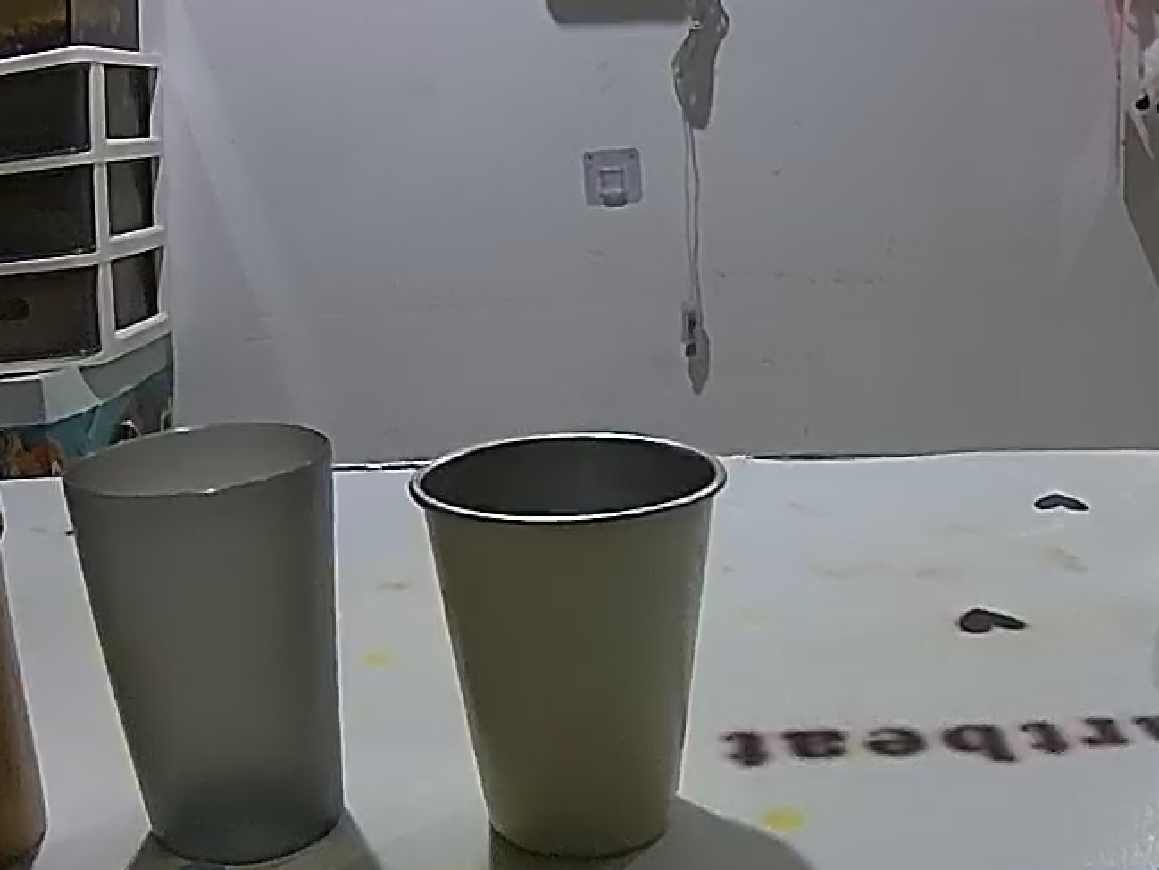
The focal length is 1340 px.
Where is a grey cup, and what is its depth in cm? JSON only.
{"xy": [568, 542], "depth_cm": 32.1}
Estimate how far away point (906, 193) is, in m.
1.296
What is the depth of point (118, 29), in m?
1.129
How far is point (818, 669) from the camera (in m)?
0.486
